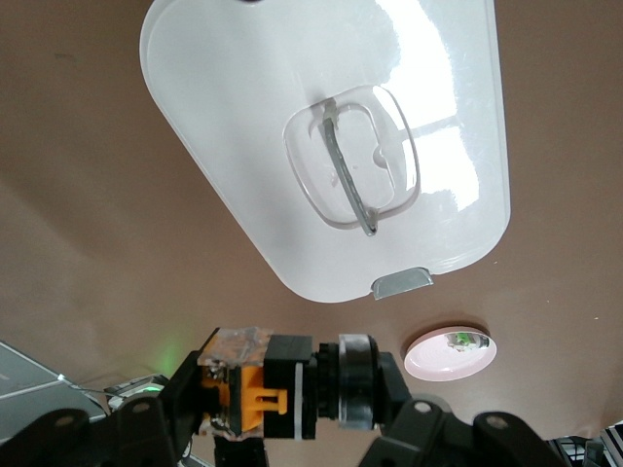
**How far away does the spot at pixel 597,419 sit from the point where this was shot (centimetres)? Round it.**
Maybe 103cm.

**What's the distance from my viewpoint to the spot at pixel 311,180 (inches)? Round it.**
Its depth is about 13in.

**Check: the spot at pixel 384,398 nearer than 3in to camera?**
no

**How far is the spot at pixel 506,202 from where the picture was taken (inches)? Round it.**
It's roughly 13in from the lens.

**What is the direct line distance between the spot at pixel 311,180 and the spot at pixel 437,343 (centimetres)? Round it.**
Around 54cm.

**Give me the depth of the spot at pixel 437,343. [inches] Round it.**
Roughly 29in.

